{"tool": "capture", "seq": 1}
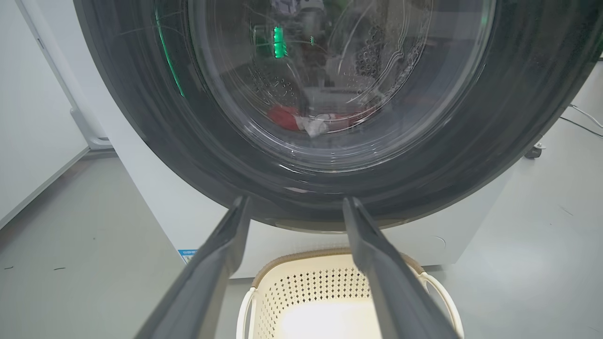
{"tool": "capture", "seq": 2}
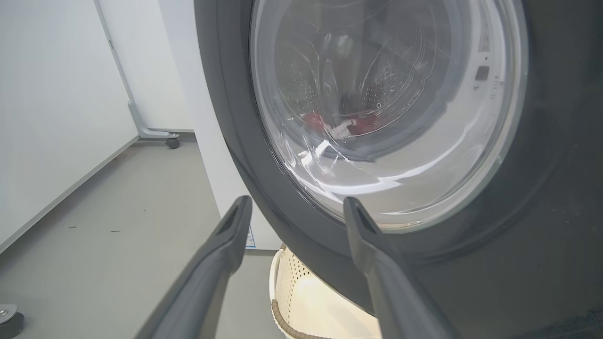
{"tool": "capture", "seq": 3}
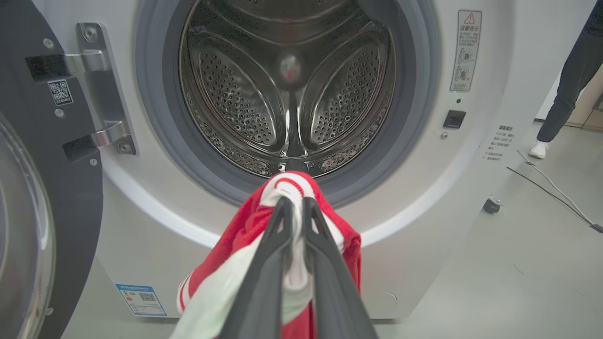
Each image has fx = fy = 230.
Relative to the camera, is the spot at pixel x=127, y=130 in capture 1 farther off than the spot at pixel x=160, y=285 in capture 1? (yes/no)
no
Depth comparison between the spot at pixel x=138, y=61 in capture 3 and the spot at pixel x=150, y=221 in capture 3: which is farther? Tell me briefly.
It's the spot at pixel x=150, y=221 in capture 3.
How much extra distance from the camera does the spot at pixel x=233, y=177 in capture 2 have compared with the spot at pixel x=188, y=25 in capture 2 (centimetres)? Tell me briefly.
It's 14.6cm farther away.
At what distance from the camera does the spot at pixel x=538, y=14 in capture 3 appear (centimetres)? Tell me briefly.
It's 18.2cm away.
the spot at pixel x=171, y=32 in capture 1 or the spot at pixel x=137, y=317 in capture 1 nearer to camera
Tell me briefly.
The spot at pixel x=171, y=32 in capture 1 is closest.
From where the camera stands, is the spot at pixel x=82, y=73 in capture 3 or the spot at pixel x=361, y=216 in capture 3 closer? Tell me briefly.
The spot at pixel x=82, y=73 in capture 3, it seems.
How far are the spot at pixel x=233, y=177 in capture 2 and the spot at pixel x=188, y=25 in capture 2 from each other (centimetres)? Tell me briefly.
Somewhere around 25.5cm.
